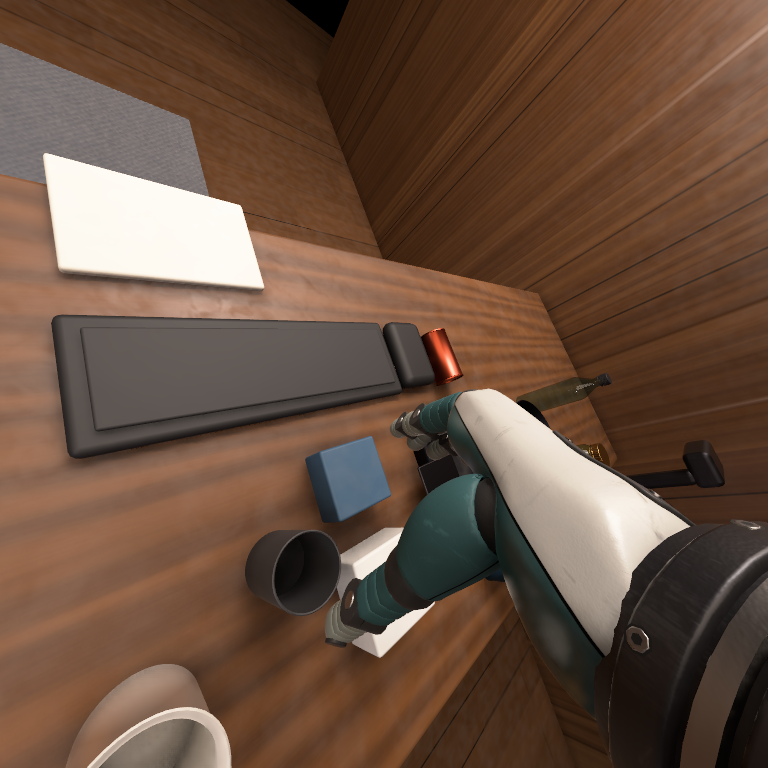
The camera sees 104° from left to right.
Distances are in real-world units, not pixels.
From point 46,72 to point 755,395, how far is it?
2.696m

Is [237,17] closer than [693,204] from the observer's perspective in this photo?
No

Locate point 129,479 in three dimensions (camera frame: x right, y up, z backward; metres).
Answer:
(-0.255, -0.096, -0.298)

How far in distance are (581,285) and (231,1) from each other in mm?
2989

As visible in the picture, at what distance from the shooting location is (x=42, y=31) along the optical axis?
46.17 inches

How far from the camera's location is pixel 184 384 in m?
0.336

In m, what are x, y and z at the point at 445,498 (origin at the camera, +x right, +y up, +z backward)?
(0.020, -0.037, -0.096)

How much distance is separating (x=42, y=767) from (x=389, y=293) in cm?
71.0

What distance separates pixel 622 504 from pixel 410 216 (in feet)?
6.702

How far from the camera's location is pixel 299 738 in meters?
0.306

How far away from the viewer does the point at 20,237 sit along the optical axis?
12.35 inches

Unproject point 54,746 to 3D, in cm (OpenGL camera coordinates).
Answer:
(-24.4, -26.9, -22.1)

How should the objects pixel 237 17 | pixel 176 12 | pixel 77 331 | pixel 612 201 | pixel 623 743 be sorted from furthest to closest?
pixel 237 17 → pixel 176 12 → pixel 612 201 → pixel 77 331 → pixel 623 743

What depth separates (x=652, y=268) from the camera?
1059mm

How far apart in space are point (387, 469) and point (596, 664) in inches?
17.73

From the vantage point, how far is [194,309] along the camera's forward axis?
1.299ft

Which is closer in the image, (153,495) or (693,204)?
(153,495)

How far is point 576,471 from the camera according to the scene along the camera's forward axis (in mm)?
76

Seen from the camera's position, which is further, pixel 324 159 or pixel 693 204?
pixel 324 159

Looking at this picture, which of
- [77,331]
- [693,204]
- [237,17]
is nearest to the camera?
[77,331]

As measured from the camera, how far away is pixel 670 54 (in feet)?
3.177

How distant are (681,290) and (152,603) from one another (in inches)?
60.01

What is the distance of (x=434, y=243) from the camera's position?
1.713 m
